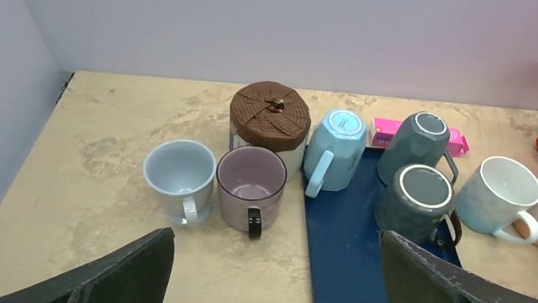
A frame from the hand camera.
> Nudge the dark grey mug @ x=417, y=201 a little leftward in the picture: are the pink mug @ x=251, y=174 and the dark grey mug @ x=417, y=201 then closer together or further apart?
Closer together
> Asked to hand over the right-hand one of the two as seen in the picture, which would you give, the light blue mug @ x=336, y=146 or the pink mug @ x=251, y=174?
The light blue mug
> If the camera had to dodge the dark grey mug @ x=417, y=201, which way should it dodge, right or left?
Left
